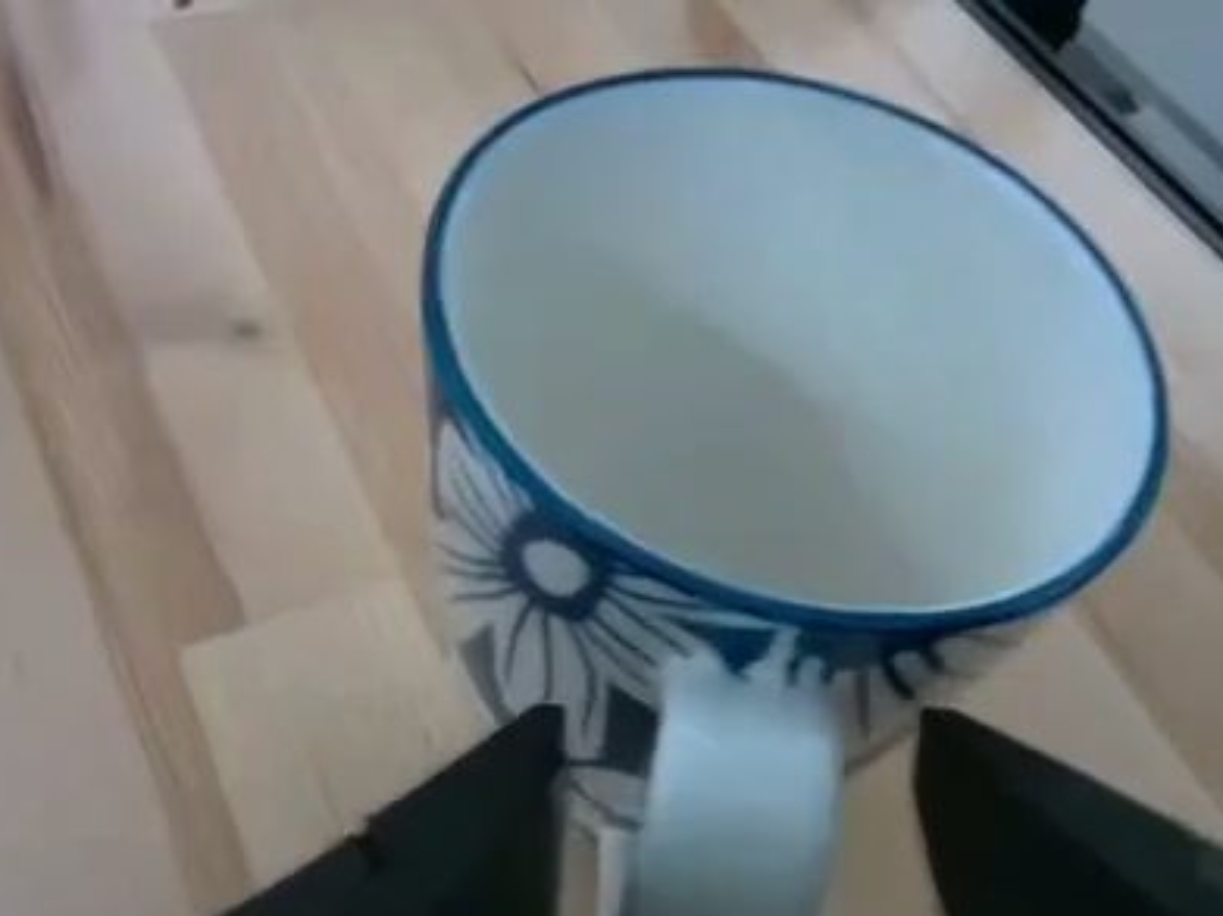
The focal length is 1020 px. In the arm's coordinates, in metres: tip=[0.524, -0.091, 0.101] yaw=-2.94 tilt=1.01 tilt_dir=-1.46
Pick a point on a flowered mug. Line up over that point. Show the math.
Flowered mug: at (802, 389)
Where the gripper would land: (746, 748)
Error right in the image ~ 0.009 m
Error up in the image ~ 0.051 m
Image right, in the arm's axes = (cos(yaw), sin(yaw)) = (cos(-2.94), sin(-2.94)) = (-0.980, -0.200)
Image up, in the arm's axes = (-sin(yaw), cos(yaw)) = (0.200, -0.980)
Move = error right * image right + error up * image up = 0.009 * (-0.980, -0.200) + 0.051 * (0.200, -0.980) = (0.001, -0.052) m
Target = tip + move = (0.524, -0.091) + (0.001, -0.052) = (0.525, -0.143) m
Distance to move = sqrt(0.001**2 + (-0.052)**2) = 0.052 m
Lined up before the move (within 0.02 m)? 0.052 >= 0.02, so no
